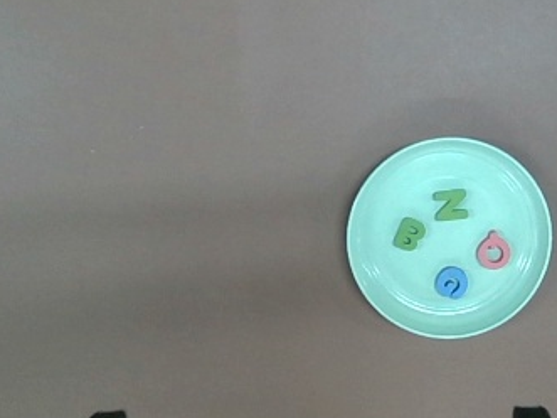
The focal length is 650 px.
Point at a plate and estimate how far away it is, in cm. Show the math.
Position in the image: (448, 235)
Opposite edges: (347, 238), (551, 238)
Size in the image = 551 − 347 = 204 px
Real size ≈ 19.8 cm
Distance = focal length × real size ÷ size in the image = 650 × 19.8 ÷ 204 = 63.1 cm
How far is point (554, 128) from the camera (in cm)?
63.9
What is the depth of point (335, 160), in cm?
64.7
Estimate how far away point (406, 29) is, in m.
0.630
